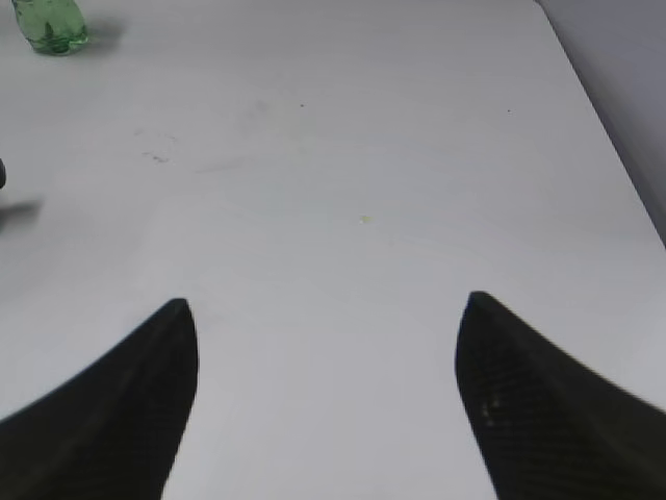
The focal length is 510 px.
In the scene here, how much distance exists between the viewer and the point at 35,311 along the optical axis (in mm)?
342

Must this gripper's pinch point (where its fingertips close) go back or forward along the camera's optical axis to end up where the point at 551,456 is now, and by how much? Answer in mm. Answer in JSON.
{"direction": "back", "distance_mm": 42}

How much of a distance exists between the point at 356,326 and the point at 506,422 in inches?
9.84

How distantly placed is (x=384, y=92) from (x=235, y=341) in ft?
0.937

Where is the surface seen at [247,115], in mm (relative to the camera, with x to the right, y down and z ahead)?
(-81, -106, 469)

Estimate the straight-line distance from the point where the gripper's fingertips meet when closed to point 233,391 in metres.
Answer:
0.215

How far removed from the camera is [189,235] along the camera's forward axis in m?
0.384

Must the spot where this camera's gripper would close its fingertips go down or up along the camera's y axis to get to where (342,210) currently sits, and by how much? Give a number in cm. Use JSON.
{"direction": "up", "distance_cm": 4.1}

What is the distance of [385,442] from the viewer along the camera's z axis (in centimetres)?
30.0

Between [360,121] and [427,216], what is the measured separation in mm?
121

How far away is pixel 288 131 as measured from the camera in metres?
0.457

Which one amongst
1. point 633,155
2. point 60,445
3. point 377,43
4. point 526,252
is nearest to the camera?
point 60,445

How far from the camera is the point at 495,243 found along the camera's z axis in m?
0.390

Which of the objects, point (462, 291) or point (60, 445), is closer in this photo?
point (60, 445)

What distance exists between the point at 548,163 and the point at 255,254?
0.868 ft

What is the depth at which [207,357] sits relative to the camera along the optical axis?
326 millimetres

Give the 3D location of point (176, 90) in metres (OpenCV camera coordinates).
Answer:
(-0.151, -0.134, 0.487)

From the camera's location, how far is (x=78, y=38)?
0.514 metres

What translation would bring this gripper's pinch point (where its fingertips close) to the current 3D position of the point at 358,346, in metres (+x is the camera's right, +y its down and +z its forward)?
(0.016, 0.050, 0.214)

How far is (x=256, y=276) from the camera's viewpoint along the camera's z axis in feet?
1.195

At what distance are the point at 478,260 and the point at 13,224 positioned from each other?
1.140 ft

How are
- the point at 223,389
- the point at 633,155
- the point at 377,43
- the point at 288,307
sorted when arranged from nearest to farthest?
the point at 223,389
the point at 288,307
the point at 633,155
the point at 377,43

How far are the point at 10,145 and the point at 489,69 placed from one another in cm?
44.9

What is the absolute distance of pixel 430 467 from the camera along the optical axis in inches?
11.50

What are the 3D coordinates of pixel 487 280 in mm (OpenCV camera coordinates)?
(110, 36, 370)

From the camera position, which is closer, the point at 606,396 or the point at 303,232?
the point at 606,396

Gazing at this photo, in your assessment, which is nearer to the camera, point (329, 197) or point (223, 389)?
point (223, 389)
